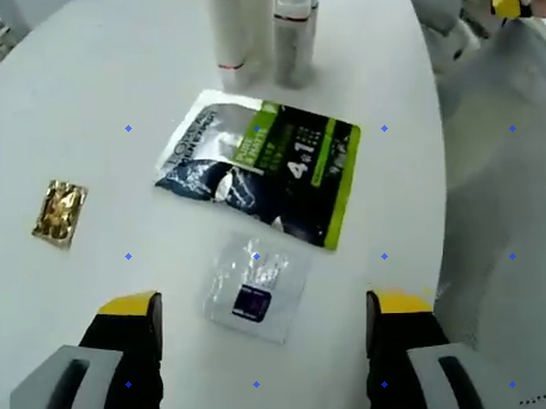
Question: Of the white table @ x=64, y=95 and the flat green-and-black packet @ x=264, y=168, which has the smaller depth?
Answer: flat green-and-black packet

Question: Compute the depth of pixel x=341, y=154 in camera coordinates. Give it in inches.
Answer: 8.2

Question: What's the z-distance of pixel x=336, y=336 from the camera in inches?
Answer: 6.1

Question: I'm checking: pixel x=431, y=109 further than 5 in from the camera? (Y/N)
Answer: Y

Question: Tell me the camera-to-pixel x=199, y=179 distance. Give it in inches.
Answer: 7.6

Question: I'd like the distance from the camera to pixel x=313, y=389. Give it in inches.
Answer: 5.5

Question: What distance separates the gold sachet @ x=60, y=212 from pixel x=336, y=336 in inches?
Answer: 10.2

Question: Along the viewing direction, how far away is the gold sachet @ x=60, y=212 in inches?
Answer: 7.0

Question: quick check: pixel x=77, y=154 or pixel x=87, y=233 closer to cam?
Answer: pixel x=87, y=233

